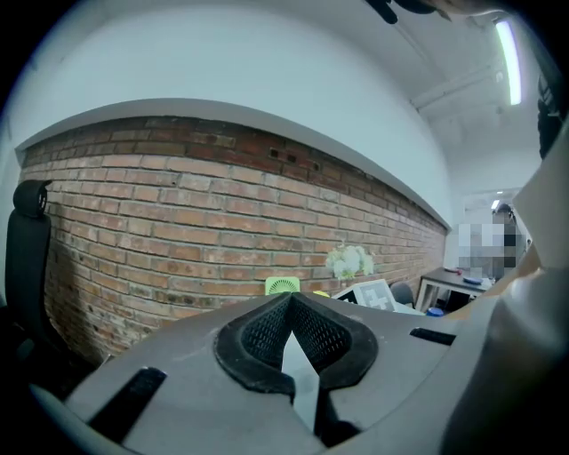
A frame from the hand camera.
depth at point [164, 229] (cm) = 35.9
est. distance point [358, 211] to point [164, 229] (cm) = 84.1
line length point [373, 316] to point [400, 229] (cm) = 109.1
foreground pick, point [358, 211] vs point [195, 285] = point [195, 285]
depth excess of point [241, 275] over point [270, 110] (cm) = 10.9
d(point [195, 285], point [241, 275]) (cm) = 17.0
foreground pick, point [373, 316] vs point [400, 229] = point [373, 316]
